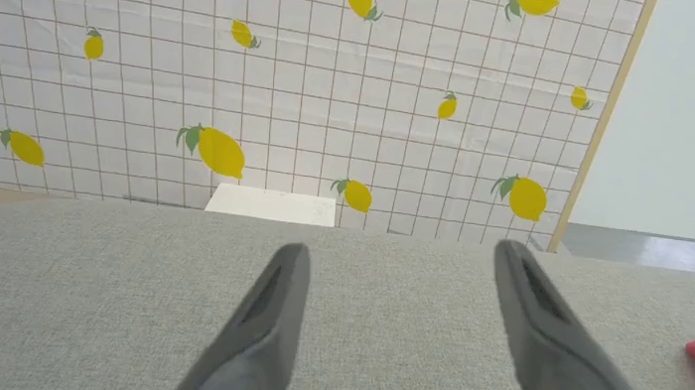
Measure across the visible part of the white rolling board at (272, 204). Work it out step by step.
Real span ≈ 22.3 cm
Endpoints: (212, 196), (335, 213)
Span in the image = √((335 − 212)² + (213 − 196)²) = 124 px
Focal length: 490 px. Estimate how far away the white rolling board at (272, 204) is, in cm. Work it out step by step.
Distance from the camera = focal length × real span ÷ span in the image = 490 × 22.3 ÷ 124 = 88.1 cm
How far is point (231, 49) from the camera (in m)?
0.803
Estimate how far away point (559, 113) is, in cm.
89.0
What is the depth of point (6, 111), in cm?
83.0
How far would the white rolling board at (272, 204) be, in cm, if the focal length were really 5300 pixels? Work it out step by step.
Distance from the camera = focal length × real span ÷ span in the image = 5300 × 22.3 ÷ 124 = 953.1 cm
